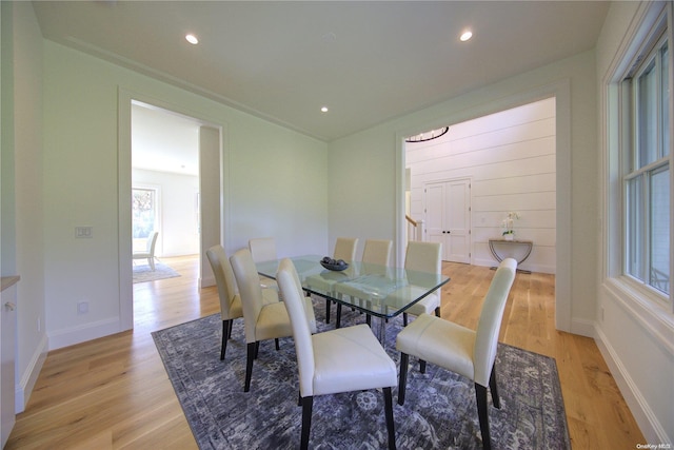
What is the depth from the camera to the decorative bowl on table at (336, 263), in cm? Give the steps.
Edge pixels: (319, 261), (348, 267)
Real span across the line of sight: about 29.0 cm
Span in the image = sqrt((348 - 319)^2 + (267 - 261)^2) = 30 px
Focal length: about 230 px
Depth = focal length * real span / span in the image = 230 * 29.0 / 30 = 222.3 cm
